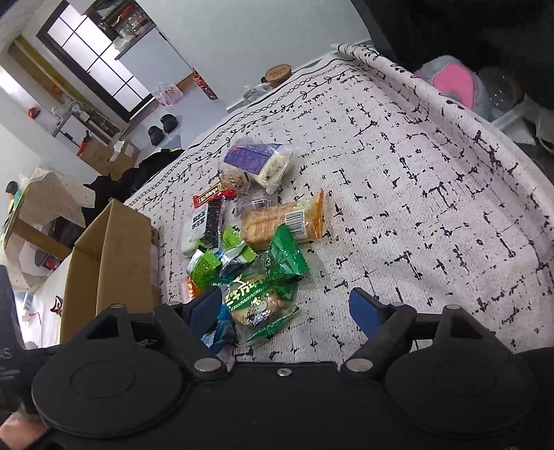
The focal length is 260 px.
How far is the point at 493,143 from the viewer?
13.2cm

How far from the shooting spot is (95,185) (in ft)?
3.894

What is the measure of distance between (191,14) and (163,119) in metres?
0.951

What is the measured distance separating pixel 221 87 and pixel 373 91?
1134mm

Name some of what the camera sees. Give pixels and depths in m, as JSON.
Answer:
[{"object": "pink cushion", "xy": [454, 83], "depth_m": 0.180}, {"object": "orange cracker pack", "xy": [280, 222], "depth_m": 0.230}, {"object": "green cookie packet", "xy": [255, 299], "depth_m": 0.212}]

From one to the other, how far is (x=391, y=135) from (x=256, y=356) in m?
0.240

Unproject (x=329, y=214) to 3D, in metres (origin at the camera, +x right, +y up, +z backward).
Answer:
(0.041, 0.012, -0.230)

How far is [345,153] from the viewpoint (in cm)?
25.2

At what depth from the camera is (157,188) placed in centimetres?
43.5

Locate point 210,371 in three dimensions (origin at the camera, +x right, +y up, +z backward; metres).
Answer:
(-0.018, -0.034, -0.053)

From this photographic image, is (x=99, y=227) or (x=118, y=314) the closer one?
(x=118, y=314)

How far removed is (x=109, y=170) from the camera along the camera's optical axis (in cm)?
157.0

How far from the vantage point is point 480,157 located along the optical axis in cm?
15.6

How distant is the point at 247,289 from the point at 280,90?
31.1 centimetres

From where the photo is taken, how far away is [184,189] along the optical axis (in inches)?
15.10

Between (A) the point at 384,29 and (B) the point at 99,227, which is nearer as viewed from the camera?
(A) the point at 384,29

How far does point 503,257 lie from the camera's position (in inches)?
5.12

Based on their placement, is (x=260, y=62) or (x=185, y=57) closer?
(x=185, y=57)
